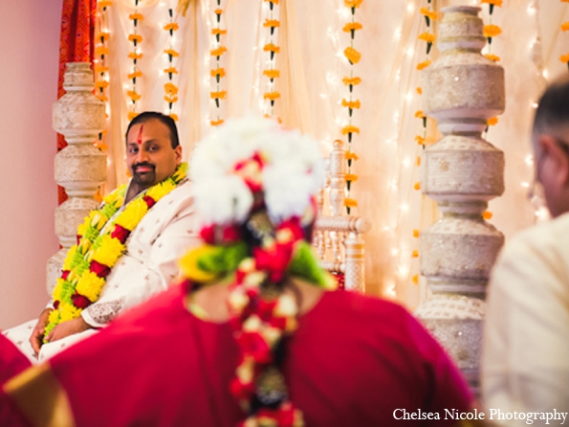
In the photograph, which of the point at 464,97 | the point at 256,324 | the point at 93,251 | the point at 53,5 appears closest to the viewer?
the point at 256,324

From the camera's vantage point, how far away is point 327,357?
1251 mm

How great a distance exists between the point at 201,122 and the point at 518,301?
3.60 metres

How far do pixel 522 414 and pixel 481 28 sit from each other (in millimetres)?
1974

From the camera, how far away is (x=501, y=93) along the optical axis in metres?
2.83

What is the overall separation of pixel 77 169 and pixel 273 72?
140cm

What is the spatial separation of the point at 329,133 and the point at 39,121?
243cm

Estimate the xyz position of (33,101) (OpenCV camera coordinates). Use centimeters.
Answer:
(-177, -79, 526)

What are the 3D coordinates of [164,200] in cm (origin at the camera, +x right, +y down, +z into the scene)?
(-55, -6, 341)

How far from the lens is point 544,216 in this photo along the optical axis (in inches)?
118

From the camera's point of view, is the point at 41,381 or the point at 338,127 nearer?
the point at 41,381

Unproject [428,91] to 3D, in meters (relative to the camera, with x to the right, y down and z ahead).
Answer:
(0.56, -0.48, 2.90)

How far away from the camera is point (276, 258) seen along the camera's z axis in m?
1.27

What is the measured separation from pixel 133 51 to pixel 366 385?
13.2 ft

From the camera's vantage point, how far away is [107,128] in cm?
500

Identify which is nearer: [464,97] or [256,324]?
[256,324]

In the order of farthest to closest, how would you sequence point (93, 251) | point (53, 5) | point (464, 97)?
1. point (53, 5)
2. point (93, 251)
3. point (464, 97)

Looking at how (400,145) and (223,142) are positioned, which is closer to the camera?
(223,142)

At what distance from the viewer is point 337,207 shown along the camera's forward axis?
145 inches

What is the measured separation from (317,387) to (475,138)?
1855 millimetres

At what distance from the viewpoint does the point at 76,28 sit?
4.94m

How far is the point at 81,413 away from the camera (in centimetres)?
129

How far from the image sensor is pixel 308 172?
132cm
